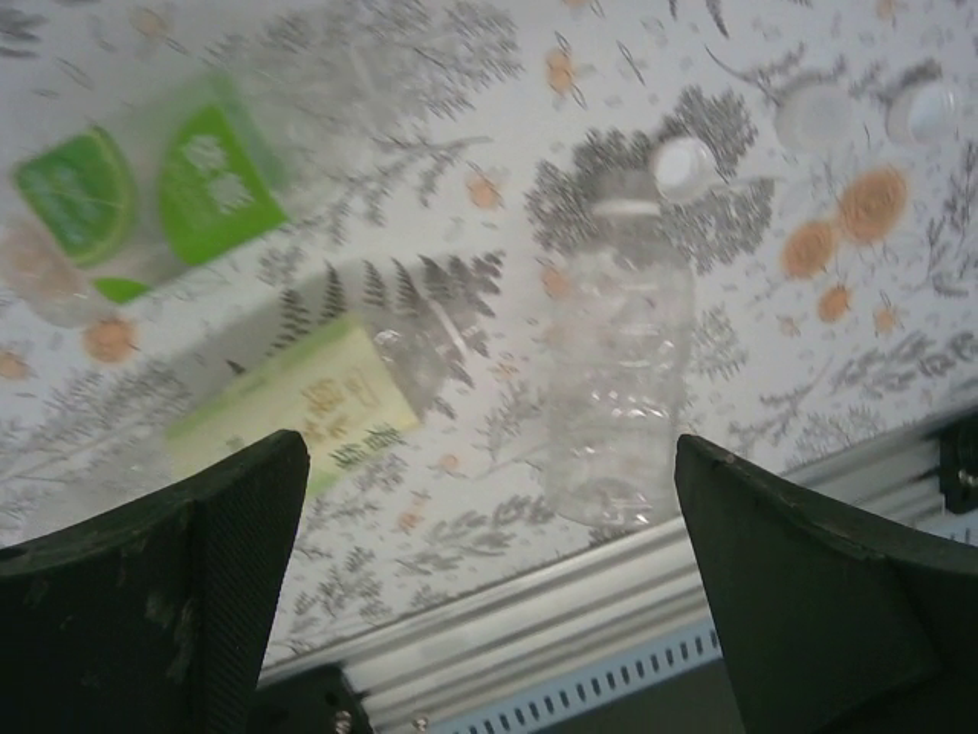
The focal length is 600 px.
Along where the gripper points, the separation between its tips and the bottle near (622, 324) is 14.1 cm.
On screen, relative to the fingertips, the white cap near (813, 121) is higher.
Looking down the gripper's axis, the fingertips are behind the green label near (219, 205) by 9.5 cm.
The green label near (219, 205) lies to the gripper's left.
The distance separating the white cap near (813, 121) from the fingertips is 26.2 cm.
